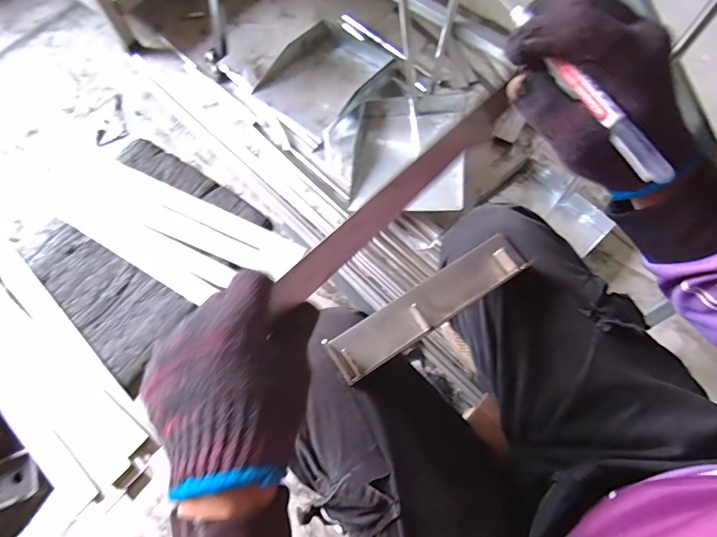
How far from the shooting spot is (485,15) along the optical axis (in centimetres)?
116.1

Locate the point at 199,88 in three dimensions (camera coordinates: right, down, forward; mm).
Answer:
(-431, -491, 1124)

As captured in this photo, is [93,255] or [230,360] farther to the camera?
[93,255]

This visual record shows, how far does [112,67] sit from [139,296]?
1009 millimetres

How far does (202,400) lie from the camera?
23.2 cm

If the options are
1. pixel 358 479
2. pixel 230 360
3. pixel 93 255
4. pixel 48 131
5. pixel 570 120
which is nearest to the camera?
pixel 230 360

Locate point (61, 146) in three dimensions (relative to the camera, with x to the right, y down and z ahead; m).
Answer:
(-0.764, -0.315, 1.063)

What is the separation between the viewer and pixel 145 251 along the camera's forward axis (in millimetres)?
504

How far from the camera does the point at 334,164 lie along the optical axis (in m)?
0.972

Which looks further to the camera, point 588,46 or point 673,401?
point 673,401

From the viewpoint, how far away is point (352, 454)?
1.145 ft

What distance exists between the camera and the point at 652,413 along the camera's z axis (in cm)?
36.6

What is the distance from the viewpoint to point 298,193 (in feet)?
3.242

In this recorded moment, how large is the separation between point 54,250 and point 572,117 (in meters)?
0.574

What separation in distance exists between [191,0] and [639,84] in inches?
58.05

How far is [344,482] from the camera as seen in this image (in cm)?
34.5

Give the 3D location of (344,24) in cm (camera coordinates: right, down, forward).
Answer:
(-4.1, -71.0, 120.2)

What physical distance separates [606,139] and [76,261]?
561mm

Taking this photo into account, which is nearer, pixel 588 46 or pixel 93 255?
pixel 588 46

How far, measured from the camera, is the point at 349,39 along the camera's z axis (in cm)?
118.1

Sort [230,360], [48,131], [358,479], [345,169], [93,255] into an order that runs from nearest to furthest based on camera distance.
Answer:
[230,360]
[358,479]
[93,255]
[345,169]
[48,131]

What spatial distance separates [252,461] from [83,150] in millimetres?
1133

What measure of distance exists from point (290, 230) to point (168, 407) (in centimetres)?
73.5
